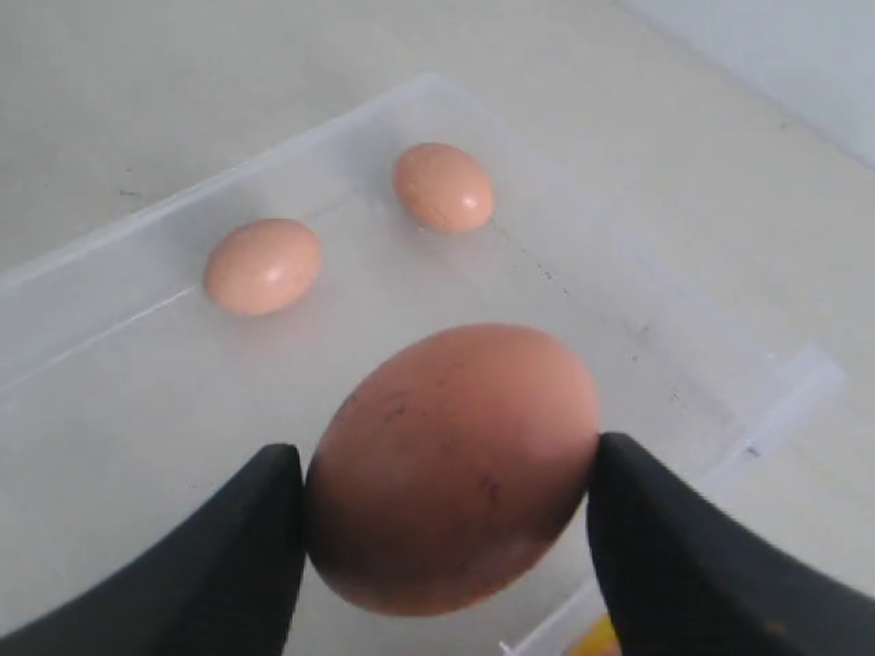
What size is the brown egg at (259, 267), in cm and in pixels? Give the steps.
Real size ~ 5.5 cm
Opposite edges: (204, 286), (319, 248)
Size in pixels = sqrt((319 - 204)**2 + (286 - 248)**2) = 121 px
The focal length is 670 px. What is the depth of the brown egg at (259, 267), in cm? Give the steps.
Depth = focal length * real size / size in pixels = 670 * 5.5 / 121 = 30.5 cm
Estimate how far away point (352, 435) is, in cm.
10.6
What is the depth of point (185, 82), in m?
0.414
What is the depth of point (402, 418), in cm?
10.3
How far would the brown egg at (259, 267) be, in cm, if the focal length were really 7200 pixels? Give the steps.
Depth = focal length * real size / size in pixels = 7200 * 5.5 / 121 = 327.3 cm
